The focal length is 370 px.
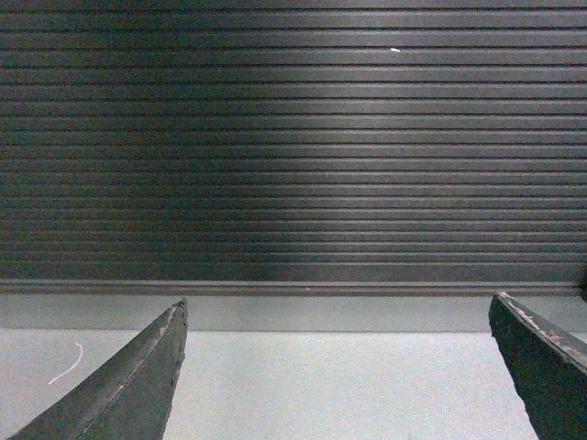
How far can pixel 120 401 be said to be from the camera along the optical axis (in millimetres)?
68

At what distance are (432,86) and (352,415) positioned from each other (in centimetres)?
54.8

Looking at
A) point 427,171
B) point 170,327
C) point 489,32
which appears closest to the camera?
point 170,327

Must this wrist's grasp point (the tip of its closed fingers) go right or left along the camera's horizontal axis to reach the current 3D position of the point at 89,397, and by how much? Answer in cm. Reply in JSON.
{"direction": "left", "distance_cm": 4.8}

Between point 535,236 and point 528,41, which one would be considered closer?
point 528,41

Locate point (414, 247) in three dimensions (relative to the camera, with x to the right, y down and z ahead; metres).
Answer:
(0.203, 0.037, 0.660)

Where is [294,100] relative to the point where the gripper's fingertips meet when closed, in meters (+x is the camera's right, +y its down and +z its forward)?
(-0.018, -0.207, 0.434)

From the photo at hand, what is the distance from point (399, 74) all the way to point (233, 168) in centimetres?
28.2

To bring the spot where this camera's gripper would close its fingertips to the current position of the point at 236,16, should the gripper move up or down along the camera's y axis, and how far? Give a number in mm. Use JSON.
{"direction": "up", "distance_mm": 300}

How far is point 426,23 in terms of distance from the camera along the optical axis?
1.582 ft

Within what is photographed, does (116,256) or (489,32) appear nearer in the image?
(489,32)

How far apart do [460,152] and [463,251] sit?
0.628ft

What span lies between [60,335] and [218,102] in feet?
1.841

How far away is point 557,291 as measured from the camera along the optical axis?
0.692 metres

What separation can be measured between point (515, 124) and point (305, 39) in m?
0.331

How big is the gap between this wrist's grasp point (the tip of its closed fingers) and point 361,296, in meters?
0.589

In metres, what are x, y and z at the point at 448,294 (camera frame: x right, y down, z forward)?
(0.268, 0.122, 0.665)

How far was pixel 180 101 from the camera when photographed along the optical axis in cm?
53.7

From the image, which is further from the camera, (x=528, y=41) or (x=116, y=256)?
(x=116, y=256)

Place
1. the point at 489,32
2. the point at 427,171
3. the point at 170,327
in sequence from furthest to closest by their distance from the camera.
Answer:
1. the point at 427,171
2. the point at 489,32
3. the point at 170,327

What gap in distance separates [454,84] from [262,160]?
30.0 cm

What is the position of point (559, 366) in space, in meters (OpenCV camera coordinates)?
(0.052, 0.028, 0.073)

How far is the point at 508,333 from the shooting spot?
0.291 feet

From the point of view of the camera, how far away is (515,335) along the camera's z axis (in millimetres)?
86

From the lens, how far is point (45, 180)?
60.6 centimetres

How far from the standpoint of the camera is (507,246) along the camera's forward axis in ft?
2.143

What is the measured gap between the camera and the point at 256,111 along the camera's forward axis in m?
0.540
